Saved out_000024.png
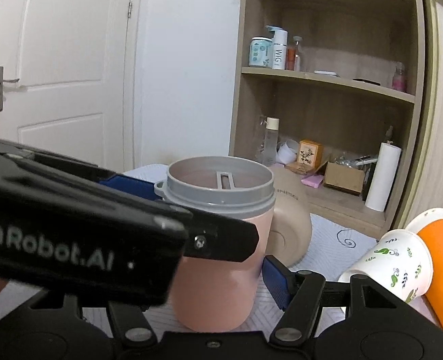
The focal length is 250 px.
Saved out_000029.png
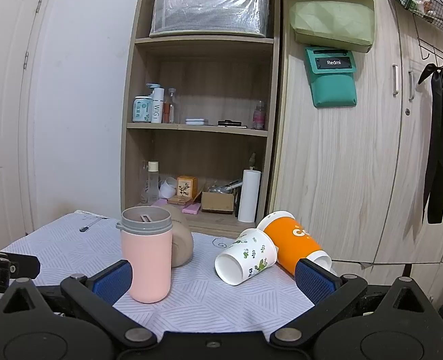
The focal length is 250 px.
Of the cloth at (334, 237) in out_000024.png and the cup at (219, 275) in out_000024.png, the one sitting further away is the cloth.
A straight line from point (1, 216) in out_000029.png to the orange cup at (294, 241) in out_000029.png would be 1453 mm long.
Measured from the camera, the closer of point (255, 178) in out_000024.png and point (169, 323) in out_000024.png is point (255, 178) in out_000024.png.
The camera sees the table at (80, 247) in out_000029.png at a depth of 385 mm.
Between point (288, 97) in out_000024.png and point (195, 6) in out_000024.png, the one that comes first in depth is point (288, 97) in out_000024.png.
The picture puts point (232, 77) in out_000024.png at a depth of 1053 mm.
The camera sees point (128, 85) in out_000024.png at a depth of 1294 mm.
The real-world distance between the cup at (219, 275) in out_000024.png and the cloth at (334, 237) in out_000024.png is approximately 222 mm.
